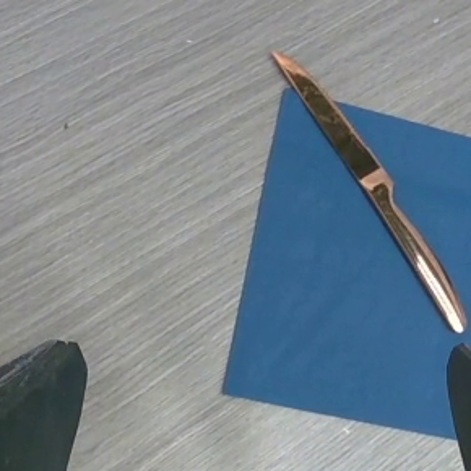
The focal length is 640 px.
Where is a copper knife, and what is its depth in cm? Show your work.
Position in the image: (372, 179)
Edge pixels: (294, 60), (466, 322)
Apparent size = sqrt((466 - 294)^2 + (322 - 60)^2) = 313 px
Actual size ≈ 20.3 cm
Distance = focal length * actual size / apparent size = 640 * 20.3 / 313 = 41.5 cm
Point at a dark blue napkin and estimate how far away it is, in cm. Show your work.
Position in the image: (340, 333)
Edge pixels: (373, 422), (432, 129)
Apparent size = sqrt((432 - 373)^2 + (422 - 129)^2) = 299 px
Actual size ≈ 19.8 cm
Distance = focal length * actual size / apparent size = 640 * 19.8 / 299 = 42.4 cm
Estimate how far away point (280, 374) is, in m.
0.381
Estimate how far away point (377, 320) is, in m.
0.398
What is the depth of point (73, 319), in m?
0.367
